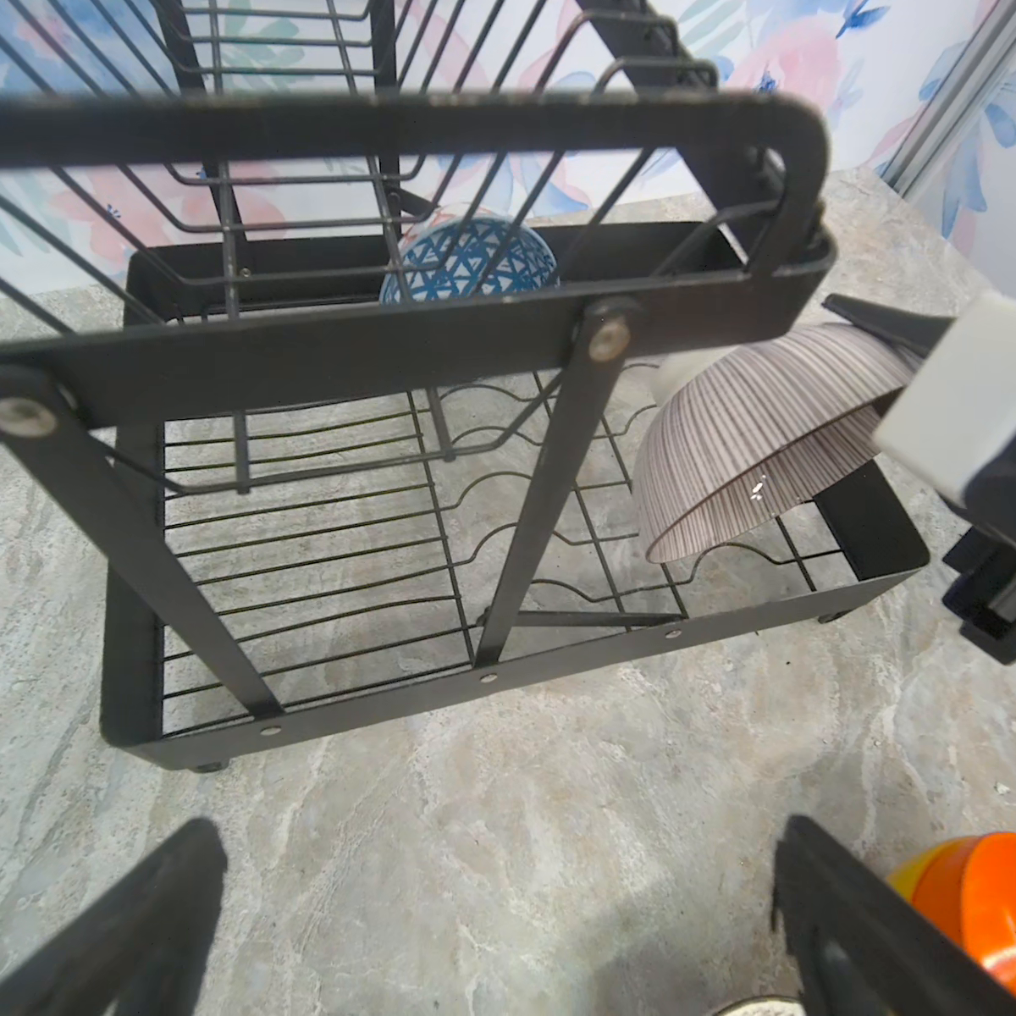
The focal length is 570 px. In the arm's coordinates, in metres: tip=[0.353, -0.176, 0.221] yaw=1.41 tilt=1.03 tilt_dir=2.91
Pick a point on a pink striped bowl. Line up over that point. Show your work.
Pink striped bowl: pixel (739, 439)
Where the gripper would land: (442, 885)
Offset right in the image ≈ 0.079 m
Offset up in the image ≈ 0.106 m
Image right, in the arm's axes = (cos(yaw), sin(yaw)) = (cos(1.41), sin(1.41)) = (0.160, 0.987)
Image up, in the arm's axes = (-sin(yaw), cos(yaw)) = (-0.987, 0.160)
Move = offset right * image right + offset up * image up = 0.079 * (0.160, 0.987) + 0.106 * (-0.987, 0.160) = (-0.092, 0.095) m
Target = tip + move = (0.353, -0.176) + (-0.092, 0.095) = (0.261, -0.081) m
Distance to move = sqrt((-0.092)^2 + 0.095^2) = 0.132 m
Lined up already (within 0.02 m)? 0.132 >= 0.02, so no
